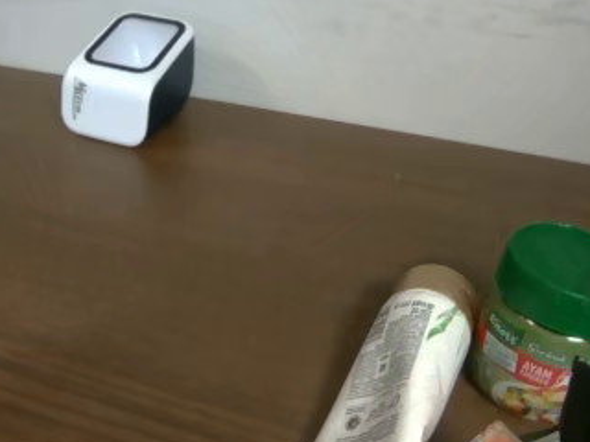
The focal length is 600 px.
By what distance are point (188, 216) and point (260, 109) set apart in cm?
22.1

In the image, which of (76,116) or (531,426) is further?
(76,116)

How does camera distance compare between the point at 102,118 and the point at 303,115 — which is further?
the point at 303,115

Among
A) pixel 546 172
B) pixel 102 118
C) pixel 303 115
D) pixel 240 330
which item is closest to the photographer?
pixel 240 330

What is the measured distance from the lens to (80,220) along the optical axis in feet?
1.41

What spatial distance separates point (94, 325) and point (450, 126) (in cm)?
40.5

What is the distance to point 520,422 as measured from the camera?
323 millimetres

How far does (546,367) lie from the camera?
0.978 ft

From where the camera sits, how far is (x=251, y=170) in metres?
0.52

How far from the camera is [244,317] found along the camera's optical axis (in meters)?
0.36

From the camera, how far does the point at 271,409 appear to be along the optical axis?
12.24 inches

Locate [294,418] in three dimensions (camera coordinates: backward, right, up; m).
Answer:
(-0.308, -0.001, -0.099)

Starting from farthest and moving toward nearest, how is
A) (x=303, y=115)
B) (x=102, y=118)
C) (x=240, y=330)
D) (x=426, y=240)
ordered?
1. (x=303, y=115)
2. (x=102, y=118)
3. (x=426, y=240)
4. (x=240, y=330)

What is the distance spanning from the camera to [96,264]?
39.0 centimetres

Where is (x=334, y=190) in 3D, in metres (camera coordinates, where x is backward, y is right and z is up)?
(-0.507, 0.032, 0.026)

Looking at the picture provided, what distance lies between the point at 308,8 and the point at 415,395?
41.6 cm

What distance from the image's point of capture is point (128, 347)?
333 millimetres

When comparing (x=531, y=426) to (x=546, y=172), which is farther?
(x=546, y=172)

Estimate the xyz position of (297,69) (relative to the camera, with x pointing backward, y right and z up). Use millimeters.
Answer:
(-602, 2, 155)

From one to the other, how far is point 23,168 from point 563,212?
1.482 ft

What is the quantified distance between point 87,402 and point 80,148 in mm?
288

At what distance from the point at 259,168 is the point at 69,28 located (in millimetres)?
288

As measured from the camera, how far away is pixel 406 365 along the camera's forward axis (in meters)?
0.28
